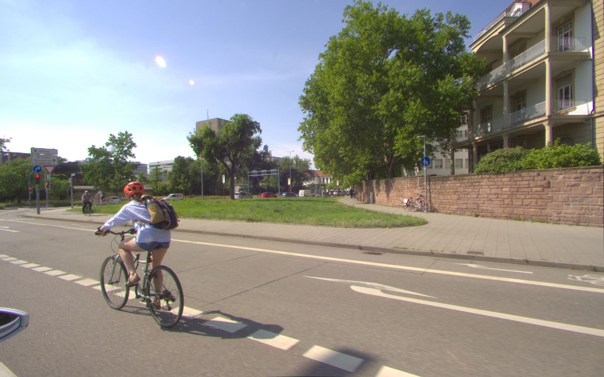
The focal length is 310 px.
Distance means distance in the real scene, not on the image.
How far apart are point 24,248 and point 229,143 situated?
2977 centimetres

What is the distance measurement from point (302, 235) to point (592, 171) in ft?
37.2

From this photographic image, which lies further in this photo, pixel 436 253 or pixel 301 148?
pixel 301 148

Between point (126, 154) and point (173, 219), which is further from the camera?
point (126, 154)

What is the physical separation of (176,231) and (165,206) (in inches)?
12.4

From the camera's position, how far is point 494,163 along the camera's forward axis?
15122mm

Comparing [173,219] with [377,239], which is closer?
[173,219]

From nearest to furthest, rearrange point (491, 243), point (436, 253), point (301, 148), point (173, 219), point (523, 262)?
point (173, 219), point (523, 262), point (436, 253), point (491, 243), point (301, 148)

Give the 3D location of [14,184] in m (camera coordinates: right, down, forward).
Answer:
(-47.65, -1.54, 51.17)

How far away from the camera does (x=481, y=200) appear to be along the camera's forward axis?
1584 centimetres

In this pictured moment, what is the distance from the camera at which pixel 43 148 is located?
82.9 ft

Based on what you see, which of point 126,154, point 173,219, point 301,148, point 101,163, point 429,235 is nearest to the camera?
point 173,219

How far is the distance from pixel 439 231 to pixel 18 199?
7097 centimetres

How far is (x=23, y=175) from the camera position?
51693 millimetres

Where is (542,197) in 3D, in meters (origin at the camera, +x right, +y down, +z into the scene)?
(10.31, 0.13, 13.24)

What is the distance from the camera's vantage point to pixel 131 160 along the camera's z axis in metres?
69.0

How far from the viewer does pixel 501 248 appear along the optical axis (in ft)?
26.8

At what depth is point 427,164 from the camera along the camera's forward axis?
19.4 m

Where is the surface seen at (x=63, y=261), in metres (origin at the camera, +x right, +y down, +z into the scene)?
(-5.57, 1.52, 7.20)

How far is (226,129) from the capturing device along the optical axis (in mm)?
39050

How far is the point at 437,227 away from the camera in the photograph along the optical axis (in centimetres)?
1220

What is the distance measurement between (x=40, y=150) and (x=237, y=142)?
18587 mm

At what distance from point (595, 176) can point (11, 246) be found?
20351 mm
